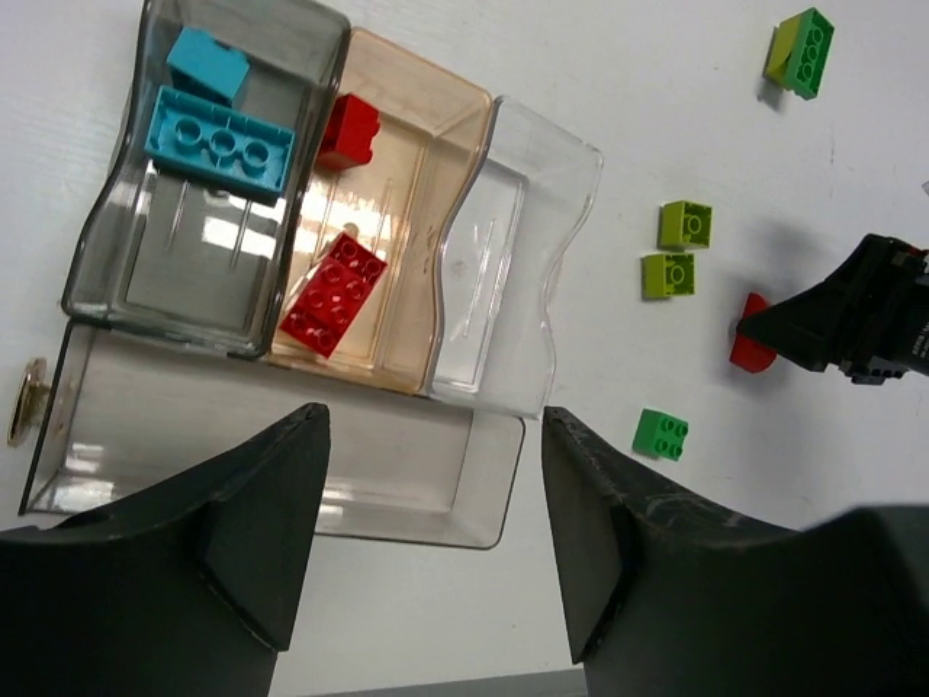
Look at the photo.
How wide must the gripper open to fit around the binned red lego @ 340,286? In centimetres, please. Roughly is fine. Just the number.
3
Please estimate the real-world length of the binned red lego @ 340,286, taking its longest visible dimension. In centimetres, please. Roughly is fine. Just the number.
6
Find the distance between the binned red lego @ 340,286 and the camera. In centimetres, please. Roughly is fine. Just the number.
31
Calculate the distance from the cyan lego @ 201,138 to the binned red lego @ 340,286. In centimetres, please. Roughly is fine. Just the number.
10
